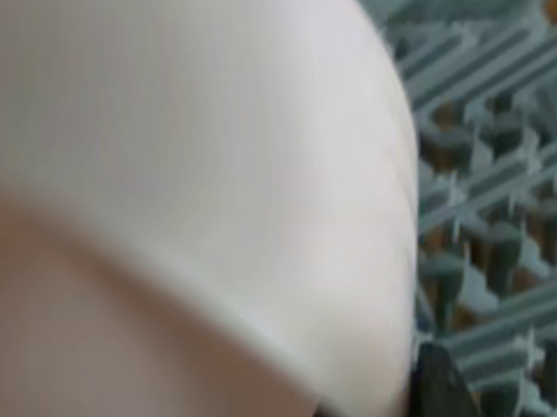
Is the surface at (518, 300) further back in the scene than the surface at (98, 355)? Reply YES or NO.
YES
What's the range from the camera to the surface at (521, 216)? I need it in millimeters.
374 millimetres
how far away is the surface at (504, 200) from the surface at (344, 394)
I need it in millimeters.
308 millimetres
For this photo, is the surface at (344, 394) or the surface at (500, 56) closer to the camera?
the surface at (344, 394)
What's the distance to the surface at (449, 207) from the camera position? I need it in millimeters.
340 millimetres
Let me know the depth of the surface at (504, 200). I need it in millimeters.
368 millimetres
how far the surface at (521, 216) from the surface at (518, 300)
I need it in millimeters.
54 millimetres
